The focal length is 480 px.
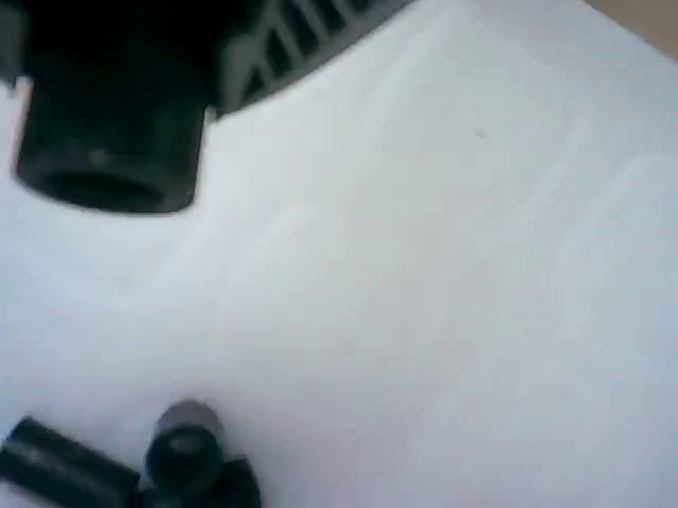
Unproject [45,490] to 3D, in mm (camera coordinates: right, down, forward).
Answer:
(-154, 131, 257)

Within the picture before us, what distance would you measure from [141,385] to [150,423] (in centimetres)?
2.2

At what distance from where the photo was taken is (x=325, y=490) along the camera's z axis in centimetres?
28.1

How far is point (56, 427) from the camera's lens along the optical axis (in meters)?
0.272

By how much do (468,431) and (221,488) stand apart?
0.148 meters

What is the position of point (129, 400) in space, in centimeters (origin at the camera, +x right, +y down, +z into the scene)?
(-11.6, 8.8, 27.7)

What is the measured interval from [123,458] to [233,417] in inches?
2.54

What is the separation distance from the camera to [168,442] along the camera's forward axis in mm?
259

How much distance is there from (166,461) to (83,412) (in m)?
0.060

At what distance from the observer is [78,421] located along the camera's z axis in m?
0.274

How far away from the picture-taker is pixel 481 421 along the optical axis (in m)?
0.295

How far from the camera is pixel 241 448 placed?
0.280 metres

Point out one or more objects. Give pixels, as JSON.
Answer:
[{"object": "black sleeve", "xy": [106, 138]}]

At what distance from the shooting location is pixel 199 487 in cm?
25.8

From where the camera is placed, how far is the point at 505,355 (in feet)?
0.989
